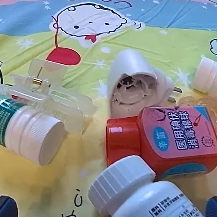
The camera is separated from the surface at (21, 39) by 274mm.
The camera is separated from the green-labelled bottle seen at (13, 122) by 151mm.
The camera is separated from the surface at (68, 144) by 181mm.
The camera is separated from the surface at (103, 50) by 260mm.
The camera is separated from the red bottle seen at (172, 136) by 149mm.
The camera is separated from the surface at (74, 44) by 269mm.
